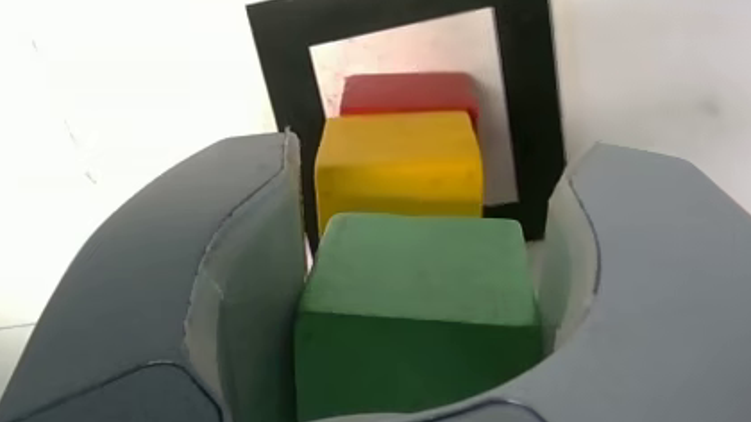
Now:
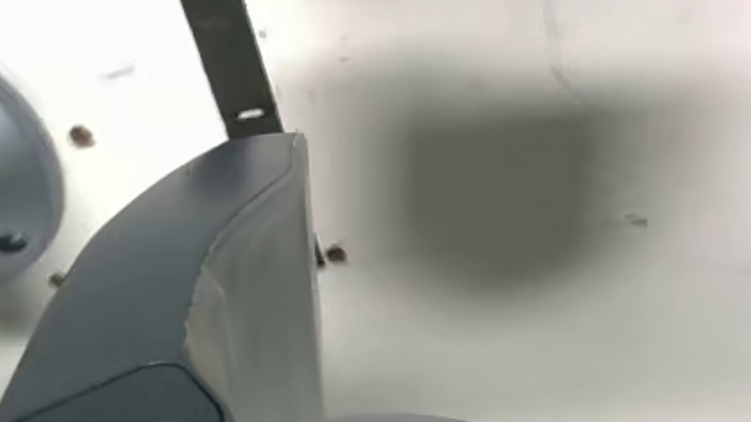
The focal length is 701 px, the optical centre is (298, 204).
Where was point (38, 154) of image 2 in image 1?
out of view
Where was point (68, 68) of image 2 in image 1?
out of view
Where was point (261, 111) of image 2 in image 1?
out of view
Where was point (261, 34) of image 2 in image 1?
out of view
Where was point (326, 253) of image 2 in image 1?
out of view
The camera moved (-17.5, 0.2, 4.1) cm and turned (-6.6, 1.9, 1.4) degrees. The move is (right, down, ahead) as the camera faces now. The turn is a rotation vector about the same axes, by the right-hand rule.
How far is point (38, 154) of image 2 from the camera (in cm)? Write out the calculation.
Match in image 1: out of view, so can't triangulate
Depth by eye ≈ 24.7 cm
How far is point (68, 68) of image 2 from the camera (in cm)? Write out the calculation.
Match in image 1: out of view, so can't triangulate
Depth by eye ≈ 23.7 cm
